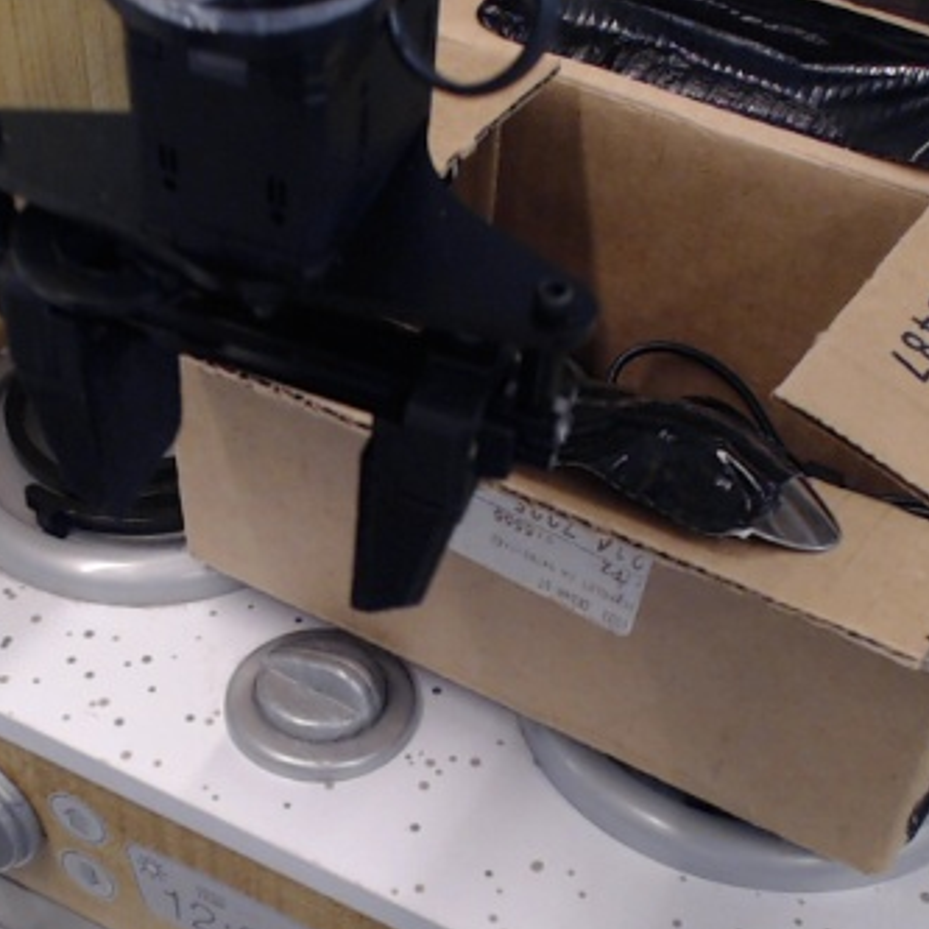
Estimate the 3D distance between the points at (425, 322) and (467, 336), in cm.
0.6
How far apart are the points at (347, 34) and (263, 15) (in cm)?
1.1
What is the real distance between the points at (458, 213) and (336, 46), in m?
0.049
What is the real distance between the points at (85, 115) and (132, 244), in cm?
2.8
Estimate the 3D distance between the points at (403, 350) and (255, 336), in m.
0.023
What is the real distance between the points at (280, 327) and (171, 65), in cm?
5.1
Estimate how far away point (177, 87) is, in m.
0.218
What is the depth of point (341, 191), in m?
0.230
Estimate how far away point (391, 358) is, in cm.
25.5
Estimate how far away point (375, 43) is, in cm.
22.3
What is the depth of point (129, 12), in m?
0.203
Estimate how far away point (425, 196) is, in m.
0.250
